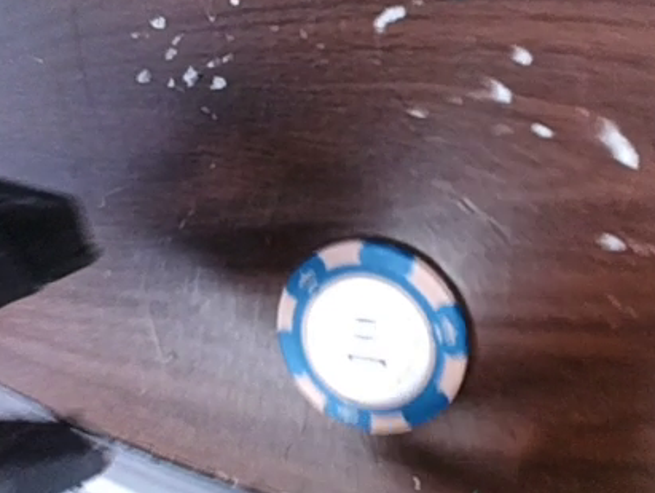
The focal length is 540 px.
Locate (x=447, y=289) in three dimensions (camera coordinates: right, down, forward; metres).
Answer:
(0.022, 0.008, 0.098)

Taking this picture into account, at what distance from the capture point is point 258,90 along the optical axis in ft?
0.353

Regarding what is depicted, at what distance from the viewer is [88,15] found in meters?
0.126

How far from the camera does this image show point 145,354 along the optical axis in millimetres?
139

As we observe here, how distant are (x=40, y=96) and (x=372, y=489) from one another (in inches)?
5.49

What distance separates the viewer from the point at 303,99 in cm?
10.4

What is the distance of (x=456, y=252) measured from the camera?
9.6 cm

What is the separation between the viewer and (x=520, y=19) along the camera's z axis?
83mm

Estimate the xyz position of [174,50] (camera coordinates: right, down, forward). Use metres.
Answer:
(-0.036, -0.045, 0.115)

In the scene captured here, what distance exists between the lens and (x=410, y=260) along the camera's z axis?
0.100m

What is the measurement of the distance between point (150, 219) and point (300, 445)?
6.5 cm

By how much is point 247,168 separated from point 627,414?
9.1 cm

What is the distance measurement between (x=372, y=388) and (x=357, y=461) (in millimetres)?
21

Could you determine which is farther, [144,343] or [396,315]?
[144,343]

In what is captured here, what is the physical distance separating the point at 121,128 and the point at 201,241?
0.120 feet

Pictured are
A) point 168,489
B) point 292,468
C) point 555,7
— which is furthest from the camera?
point 168,489

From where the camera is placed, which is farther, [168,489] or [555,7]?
[168,489]

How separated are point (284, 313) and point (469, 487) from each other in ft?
0.179

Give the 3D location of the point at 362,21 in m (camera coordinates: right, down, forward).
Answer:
(0.006, -0.042, 0.095)

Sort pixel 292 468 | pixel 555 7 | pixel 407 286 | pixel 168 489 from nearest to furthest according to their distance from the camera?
pixel 555 7 → pixel 407 286 → pixel 292 468 → pixel 168 489

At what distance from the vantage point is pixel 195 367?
0.132 metres

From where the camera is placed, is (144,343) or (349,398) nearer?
(349,398)

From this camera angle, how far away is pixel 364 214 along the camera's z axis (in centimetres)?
10.3
